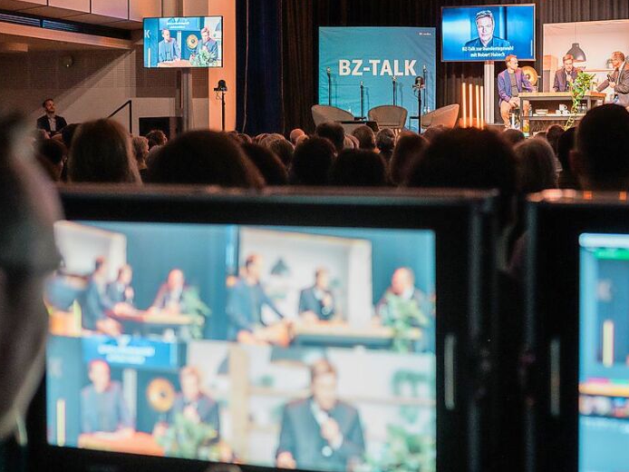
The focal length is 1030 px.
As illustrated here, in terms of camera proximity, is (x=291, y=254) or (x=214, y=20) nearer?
(x=291, y=254)

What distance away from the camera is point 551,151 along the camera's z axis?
4847 mm

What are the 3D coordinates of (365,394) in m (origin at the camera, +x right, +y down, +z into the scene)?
(0.06, 0.20, 1.29)

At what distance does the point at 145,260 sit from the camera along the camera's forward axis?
4.53 feet

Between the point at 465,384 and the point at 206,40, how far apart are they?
41.3ft

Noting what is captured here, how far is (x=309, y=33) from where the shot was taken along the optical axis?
1631 cm

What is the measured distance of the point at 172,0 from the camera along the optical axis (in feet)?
46.9

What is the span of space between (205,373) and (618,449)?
0.53m

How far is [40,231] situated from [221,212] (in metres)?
0.43

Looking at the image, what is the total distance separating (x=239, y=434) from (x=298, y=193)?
0.33 m

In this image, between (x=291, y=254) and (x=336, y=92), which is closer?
(x=291, y=254)

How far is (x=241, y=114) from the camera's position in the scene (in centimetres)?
1489

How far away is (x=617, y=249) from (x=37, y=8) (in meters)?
12.1

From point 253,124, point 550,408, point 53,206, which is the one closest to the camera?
point 53,206

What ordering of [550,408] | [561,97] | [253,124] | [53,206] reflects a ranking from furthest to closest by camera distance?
1. [253,124]
2. [561,97]
3. [550,408]
4. [53,206]

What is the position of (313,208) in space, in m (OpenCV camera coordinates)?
(0.00, -0.04, 1.31)

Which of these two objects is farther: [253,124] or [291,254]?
[253,124]

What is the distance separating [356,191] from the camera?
1338 mm

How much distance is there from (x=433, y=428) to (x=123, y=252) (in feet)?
1.55

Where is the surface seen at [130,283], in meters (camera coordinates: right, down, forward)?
(-0.25, 0.06, 1.39)

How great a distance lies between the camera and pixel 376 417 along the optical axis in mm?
1296

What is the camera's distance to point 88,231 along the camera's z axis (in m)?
1.41

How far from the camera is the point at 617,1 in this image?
624 inches
